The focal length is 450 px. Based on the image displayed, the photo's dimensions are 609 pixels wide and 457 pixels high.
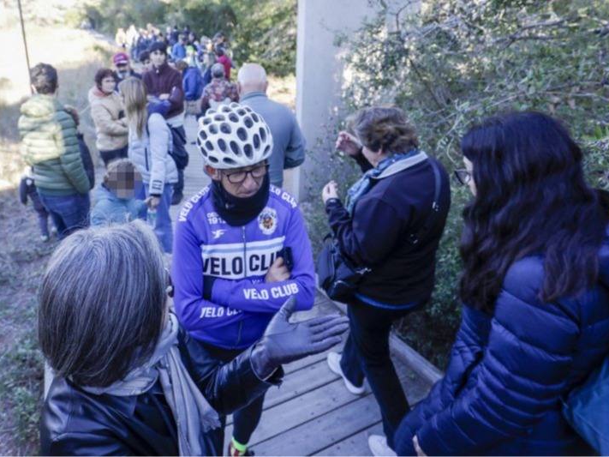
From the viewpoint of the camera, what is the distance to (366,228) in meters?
2.29

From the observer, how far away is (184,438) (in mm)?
1427

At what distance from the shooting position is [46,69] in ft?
14.4

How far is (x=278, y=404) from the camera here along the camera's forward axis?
10.6 feet

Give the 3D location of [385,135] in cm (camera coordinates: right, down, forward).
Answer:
(43, -50, 241)

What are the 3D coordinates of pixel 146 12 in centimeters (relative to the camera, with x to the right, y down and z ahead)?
(-992, -1360, 2880)

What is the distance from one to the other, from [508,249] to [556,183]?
0.27 m

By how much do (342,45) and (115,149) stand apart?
3.38 m

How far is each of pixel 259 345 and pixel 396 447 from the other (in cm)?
83

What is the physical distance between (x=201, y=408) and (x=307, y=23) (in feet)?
19.3

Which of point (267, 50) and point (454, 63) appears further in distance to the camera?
point (267, 50)

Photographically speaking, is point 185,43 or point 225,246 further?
point 185,43

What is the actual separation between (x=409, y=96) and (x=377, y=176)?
9.09 ft

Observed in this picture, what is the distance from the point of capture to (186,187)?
7886mm

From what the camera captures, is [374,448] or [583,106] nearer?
[374,448]

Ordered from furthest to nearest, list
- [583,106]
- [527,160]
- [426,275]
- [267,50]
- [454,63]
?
[267,50] → [454,63] → [583,106] → [426,275] → [527,160]

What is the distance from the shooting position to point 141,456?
132cm

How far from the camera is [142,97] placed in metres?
4.62

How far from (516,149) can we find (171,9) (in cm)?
2742

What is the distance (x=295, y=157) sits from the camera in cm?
436

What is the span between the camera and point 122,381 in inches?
51.7

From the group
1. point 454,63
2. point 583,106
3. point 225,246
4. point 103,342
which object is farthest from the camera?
point 454,63

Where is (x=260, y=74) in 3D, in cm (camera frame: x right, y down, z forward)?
(-40, -141, 417)
